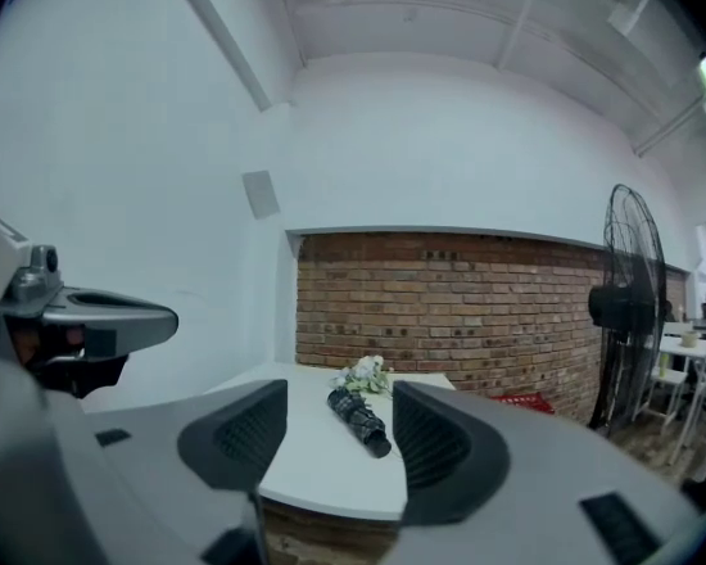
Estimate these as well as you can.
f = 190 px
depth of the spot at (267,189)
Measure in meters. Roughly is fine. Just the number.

0.80

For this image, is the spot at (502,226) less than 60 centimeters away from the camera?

no

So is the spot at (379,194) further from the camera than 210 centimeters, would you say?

no

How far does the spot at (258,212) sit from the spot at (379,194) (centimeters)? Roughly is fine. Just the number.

62

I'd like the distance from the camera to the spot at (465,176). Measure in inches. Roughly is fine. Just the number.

35

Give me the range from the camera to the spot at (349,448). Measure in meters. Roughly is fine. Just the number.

0.32

